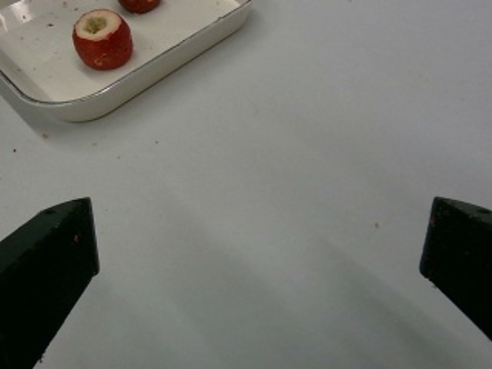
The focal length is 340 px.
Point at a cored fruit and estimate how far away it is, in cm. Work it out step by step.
Pixel: (102, 36)
Edges: (76, 46), (130, 33)
Apparent span = √((130 − 76)² + (46 − 33)²) = 56 px
Real span ≈ 2.8 cm
Depth = focal length × real span / apparent span = 340 × 2.8 / 56 = 17.0 cm
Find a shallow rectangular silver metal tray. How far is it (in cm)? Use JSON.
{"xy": [16, 31], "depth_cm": 20.8}
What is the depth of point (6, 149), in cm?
15.9
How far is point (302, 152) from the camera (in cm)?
15.0
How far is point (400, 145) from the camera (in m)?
0.150
